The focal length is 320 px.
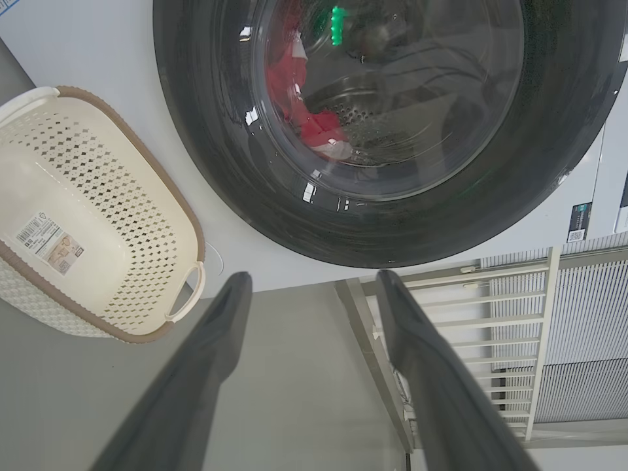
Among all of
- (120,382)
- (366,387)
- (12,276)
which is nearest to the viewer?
(12,276)

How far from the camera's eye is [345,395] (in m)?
1.574

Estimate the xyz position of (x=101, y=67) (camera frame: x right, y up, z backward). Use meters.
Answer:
(-0.279, 0.222, -0.417)

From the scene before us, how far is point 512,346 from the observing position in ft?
6.609

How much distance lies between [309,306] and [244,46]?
44.19 inches

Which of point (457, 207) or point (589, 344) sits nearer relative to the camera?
point (457, 207)

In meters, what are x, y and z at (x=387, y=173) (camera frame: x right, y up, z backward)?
(0.112, 0.092, -0.487)

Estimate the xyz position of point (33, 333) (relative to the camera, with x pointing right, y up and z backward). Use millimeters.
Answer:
(-371, -129, -400)

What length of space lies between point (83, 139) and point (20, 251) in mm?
173

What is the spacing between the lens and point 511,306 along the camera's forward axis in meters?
1.803

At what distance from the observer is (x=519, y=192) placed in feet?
1.284

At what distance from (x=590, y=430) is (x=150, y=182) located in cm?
397.8

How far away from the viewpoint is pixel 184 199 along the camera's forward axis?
1.721 feet

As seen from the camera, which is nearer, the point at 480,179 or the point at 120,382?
the point at 480,179

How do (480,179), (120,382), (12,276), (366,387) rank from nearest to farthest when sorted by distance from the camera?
(12,276) → (480,179) → (120,382) → (366,387)

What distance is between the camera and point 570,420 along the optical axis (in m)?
2.653

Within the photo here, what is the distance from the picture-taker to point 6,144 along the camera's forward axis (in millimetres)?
408

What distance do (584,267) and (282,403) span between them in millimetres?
1682

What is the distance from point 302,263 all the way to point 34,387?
1.359 ft

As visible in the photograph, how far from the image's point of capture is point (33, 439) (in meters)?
0.365

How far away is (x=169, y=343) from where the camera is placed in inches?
23.84

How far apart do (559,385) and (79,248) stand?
3141mm
